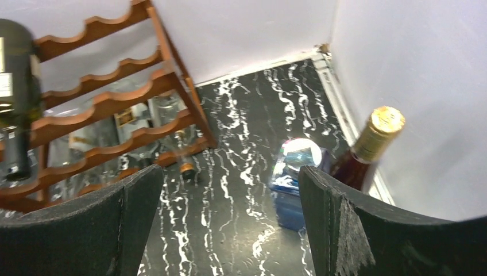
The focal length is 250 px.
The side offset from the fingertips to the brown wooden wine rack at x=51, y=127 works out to 28.2 cm to the left.
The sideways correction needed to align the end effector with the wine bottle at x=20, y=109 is 32.6 cm to the left.
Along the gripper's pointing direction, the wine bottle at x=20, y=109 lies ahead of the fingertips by 19.7 cm.
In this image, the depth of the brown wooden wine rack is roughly 37.4 cm.
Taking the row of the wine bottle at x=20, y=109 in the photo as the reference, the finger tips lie below it.
